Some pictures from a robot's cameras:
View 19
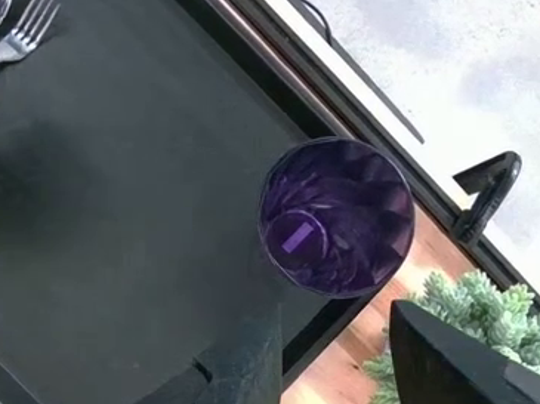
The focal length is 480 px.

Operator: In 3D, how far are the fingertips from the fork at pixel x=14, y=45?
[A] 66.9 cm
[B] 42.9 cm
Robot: [B] 42.9 cm
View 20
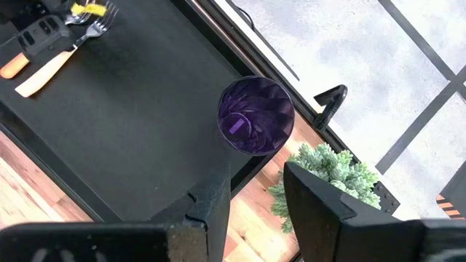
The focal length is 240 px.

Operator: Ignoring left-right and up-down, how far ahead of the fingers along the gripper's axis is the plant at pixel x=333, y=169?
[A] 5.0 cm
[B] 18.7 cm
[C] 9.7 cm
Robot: [B] 18.7 cm
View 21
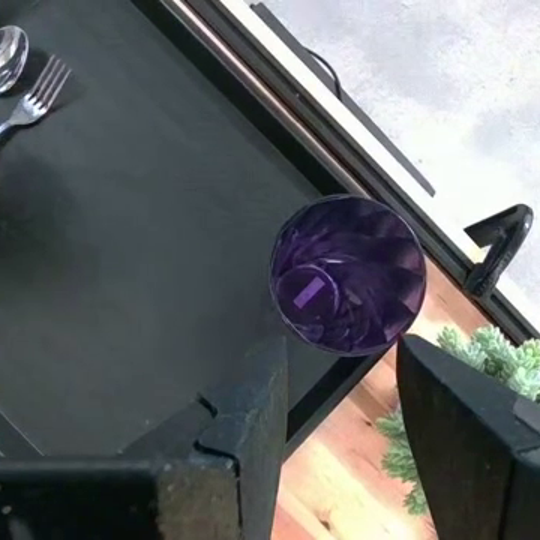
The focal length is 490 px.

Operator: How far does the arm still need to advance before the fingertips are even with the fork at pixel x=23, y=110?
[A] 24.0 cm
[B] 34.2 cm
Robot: [B] 34.2 cm
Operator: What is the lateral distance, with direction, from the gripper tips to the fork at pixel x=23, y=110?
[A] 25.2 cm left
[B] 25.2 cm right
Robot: [A] 25.2 cm left
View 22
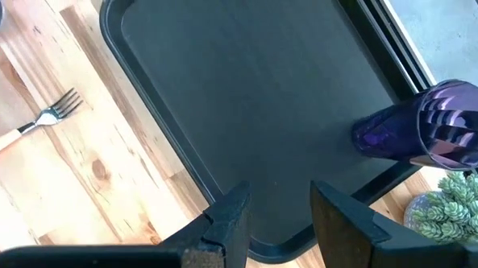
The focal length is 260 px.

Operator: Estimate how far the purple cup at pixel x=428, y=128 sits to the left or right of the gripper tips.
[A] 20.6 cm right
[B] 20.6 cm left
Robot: [A] 20.6 cm right
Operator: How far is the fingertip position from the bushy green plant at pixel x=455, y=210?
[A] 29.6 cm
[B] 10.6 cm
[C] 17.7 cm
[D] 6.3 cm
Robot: [A] 29.6 cm
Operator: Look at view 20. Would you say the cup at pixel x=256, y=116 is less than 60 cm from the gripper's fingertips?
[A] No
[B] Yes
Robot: [B] Yes
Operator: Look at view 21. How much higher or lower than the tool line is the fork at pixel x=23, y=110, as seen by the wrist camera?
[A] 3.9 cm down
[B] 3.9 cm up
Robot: [B] 3.9 cm up
